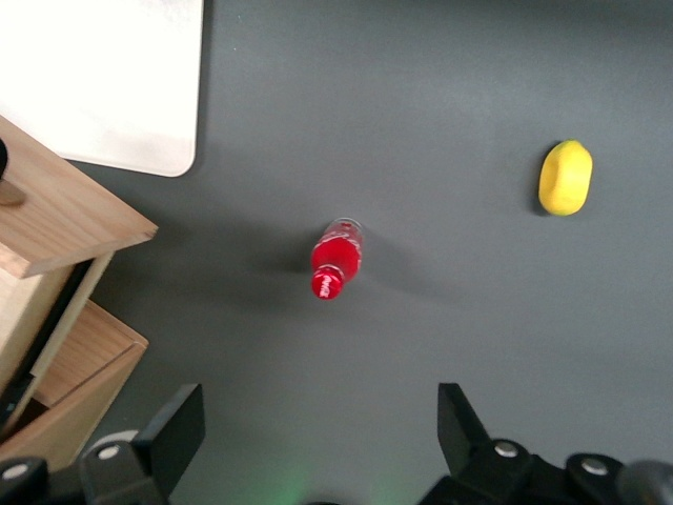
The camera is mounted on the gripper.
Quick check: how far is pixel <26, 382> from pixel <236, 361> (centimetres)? 28.3
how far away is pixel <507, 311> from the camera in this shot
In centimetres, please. 54.8
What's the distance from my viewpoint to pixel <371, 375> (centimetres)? 59.4
